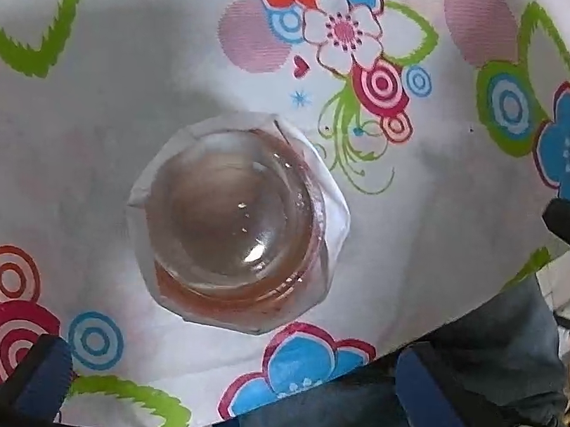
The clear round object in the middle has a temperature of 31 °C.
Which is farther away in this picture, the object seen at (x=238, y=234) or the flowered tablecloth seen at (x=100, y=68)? the flowered tablecloth
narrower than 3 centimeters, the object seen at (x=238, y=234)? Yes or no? no
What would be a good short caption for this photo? Clear dome on a cheerful floral cloth
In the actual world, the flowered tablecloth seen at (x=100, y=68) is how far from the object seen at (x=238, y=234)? approximately 11.4 centimeters
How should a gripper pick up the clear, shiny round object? Grip it gently by its sides and keep it level, as it may be fragile or slippery.
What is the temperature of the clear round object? 31 °C
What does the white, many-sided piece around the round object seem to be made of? It looks like folded paper or thin card.
